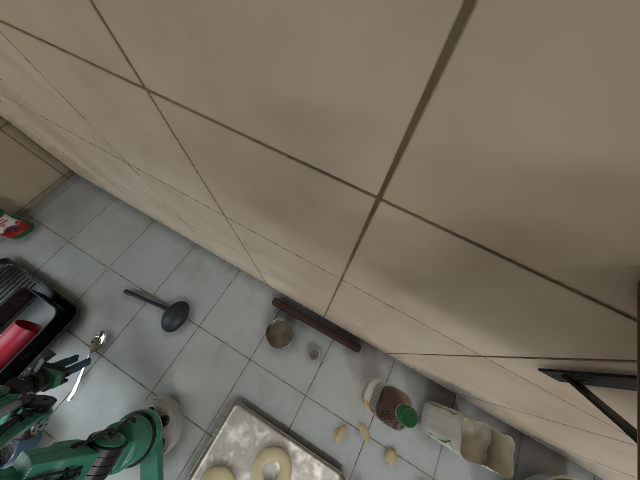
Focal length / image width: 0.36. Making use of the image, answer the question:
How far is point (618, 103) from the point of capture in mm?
80

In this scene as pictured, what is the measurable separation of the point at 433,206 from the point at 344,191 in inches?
2.61

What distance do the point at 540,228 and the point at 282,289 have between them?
0.704 m

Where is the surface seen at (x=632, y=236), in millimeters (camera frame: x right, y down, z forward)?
(142, -2, 112)

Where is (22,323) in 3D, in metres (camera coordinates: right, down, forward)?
(-0.887, 0.249, 0.733)

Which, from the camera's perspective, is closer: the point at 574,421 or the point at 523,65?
the point at 523,65

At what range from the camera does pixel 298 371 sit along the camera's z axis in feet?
2.445

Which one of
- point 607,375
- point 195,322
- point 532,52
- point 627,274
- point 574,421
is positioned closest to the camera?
point 532,52

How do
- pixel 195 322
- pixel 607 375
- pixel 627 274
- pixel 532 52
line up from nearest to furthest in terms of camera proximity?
pixel 532 52 → pixel 627 274 → pixel 607 375 → pixel 195 322

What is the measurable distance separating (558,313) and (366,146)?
0.627ft

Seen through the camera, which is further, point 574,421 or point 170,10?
point 574,421

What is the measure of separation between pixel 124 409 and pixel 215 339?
285 millimetres

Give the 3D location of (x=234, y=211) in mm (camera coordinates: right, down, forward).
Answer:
(-130, -43, 373)

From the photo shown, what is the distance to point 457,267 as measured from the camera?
20.1cm

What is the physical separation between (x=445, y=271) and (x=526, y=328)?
0.316 feet

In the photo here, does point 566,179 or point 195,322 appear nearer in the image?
point 566,179

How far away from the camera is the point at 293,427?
2.258 feet

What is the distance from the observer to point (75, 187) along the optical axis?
0.976 metres

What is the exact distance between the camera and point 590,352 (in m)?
0.205

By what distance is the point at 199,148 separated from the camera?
0.259 m

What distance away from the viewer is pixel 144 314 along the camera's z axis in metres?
0.793

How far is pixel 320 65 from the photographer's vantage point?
0.120 meters

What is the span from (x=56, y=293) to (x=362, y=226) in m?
1.058
